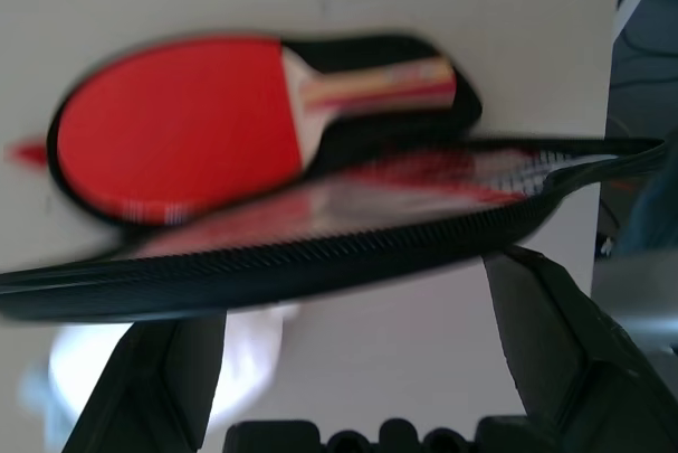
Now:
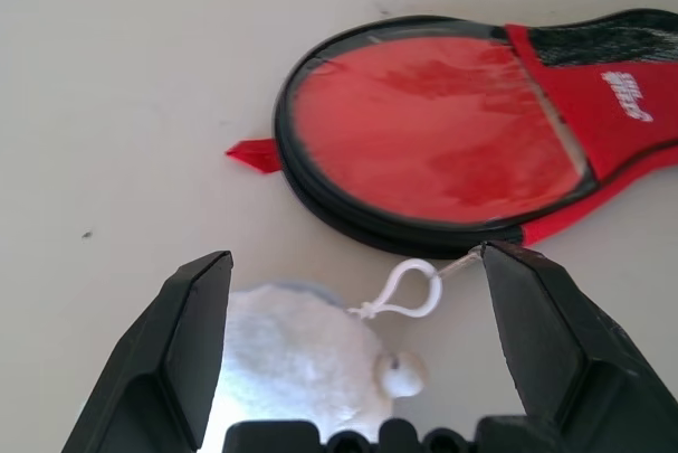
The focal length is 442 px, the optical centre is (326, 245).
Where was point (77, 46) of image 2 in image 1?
[54, 55]
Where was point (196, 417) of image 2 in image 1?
on the gripper
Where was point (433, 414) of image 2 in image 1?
[345, 368]
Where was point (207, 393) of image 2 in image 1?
on the gripper
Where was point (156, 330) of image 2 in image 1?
on the gripper
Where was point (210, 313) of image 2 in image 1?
on the gripper
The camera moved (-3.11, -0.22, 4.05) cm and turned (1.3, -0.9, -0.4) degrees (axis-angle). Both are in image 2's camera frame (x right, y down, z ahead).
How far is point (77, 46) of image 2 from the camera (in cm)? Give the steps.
Match in image 1: (54, 55)
Lens distortion: small
Without the rotation = (54, 55) rotated by (-1.3, 0.9, 0.4) degrees = (67, 67)
Disparity in y = 67 - 46 = 21 px
Pixels from centre = 67 - 245 = -178 px
Depth = (focal length * move down - pixels from centre * move ahead) / disparity = (442 * (-0.22) - (-178) * 4.05) / 21 = (-97.24 - (-720.9)) / 21 = 623.66 / 21 = 29.7 cm
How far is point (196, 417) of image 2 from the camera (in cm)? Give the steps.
Match in image 1: it moves with the camera, so can't triangulate
Depth by eye: about 8.9 cm
